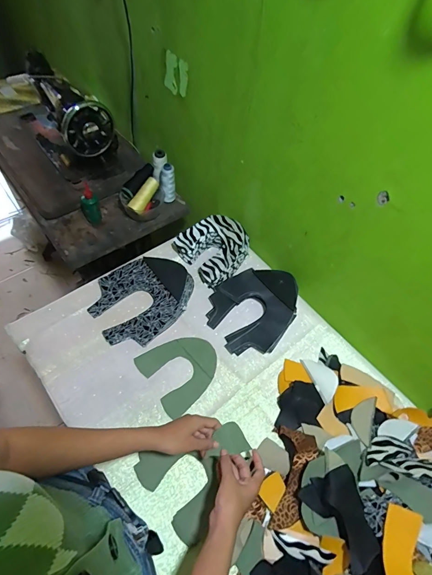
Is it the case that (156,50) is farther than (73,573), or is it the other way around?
(156,50)

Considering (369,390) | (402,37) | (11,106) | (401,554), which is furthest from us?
(11,106)

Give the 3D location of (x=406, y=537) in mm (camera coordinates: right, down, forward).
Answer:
(303, 399, 499)

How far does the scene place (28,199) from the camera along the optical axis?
2.908ft

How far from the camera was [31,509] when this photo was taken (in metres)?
0.223

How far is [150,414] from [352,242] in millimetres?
527

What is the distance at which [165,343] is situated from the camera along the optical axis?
70.6cm

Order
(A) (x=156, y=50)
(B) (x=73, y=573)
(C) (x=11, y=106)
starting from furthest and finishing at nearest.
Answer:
(C) (x=11, y=106)
(A) (x=156, y=50)
(B) (x=73, y=573)

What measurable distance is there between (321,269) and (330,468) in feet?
1.328

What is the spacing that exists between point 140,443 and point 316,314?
527 mm

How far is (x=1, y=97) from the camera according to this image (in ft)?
3.608

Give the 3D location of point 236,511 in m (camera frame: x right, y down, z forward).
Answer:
(0.029, 0.322, 0.440)

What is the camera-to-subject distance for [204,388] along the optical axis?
2.172ft

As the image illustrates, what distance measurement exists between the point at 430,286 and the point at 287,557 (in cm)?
50.9

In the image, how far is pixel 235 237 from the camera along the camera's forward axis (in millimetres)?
810

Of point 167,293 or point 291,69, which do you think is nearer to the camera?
point 291,69

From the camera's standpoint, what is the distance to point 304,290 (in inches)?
31.36

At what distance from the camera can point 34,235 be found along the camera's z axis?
155.5 cm

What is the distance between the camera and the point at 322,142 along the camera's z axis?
1.873ft

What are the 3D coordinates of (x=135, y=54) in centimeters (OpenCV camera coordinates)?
(-21.1, -60.3, 83.7)

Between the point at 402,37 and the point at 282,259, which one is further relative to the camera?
the point at 282,259

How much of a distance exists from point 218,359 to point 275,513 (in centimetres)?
30.0

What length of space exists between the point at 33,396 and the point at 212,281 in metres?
1.026
